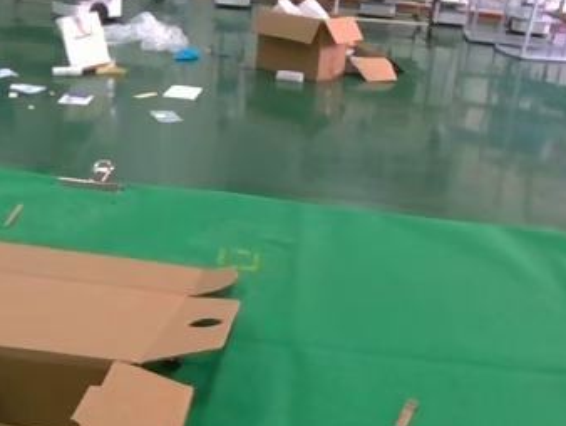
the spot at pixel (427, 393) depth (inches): 18.6
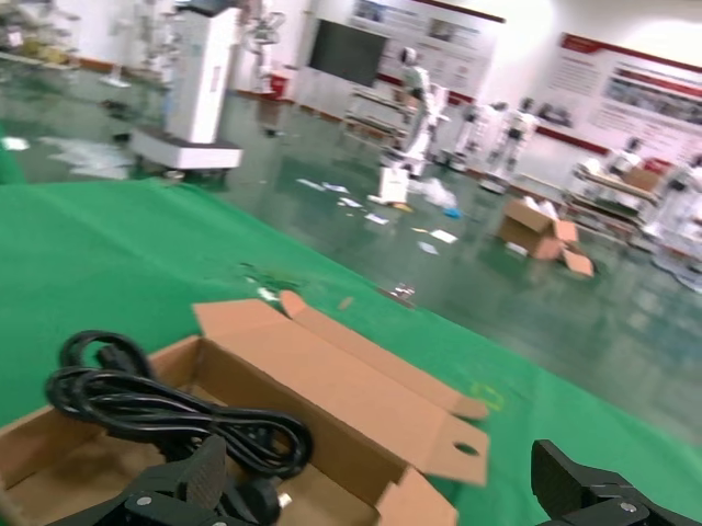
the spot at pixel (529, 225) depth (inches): 151.3
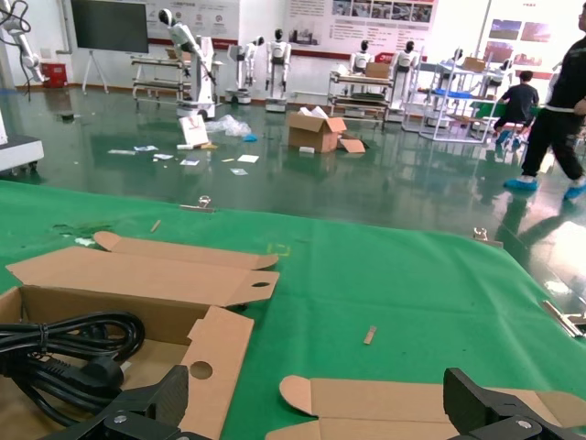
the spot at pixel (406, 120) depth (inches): 218.4
